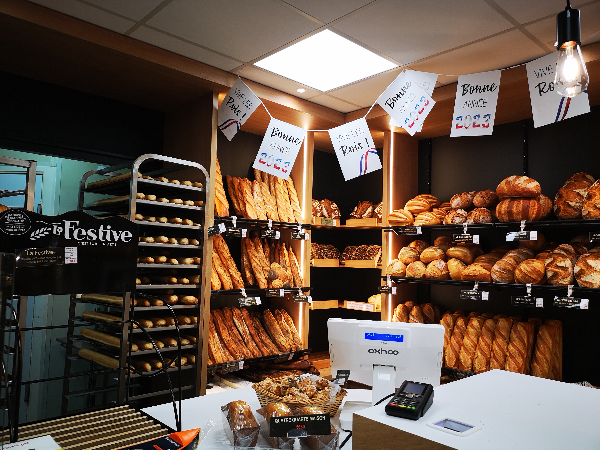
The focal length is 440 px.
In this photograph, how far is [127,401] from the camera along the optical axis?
1.56 metres

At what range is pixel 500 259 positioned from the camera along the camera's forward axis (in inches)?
130

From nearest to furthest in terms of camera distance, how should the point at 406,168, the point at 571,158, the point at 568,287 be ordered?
the point at 568,287, the point at 571,158, the point at 406,168

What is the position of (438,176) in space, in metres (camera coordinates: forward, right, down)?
(4.28, 1.34, -0.47)

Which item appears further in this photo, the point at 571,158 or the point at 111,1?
the point at 571,158

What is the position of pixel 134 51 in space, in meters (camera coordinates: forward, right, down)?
(2.80, -1.05, -1.10)

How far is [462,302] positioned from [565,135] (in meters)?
1.60

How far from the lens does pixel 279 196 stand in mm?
4000

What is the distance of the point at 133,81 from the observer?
3.22 metres

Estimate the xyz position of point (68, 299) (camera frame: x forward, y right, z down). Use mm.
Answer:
(3787, -1984, 642)

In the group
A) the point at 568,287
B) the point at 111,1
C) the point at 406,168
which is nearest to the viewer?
the point at 111,1

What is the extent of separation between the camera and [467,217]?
3543 mm

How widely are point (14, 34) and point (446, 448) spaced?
3004 mm

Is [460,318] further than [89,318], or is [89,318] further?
[460,318]

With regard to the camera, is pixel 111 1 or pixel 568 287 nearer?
pixel 111 1

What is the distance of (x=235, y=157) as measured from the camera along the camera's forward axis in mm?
4152

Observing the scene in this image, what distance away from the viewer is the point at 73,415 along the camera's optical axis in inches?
57.3

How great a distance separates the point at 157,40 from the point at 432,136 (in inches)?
106

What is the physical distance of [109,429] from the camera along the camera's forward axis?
4.13ft

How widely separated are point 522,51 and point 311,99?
1641 millimetres

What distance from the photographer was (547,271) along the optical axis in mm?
2955

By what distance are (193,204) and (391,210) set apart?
73.5 inches

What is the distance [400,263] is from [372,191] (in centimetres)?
118
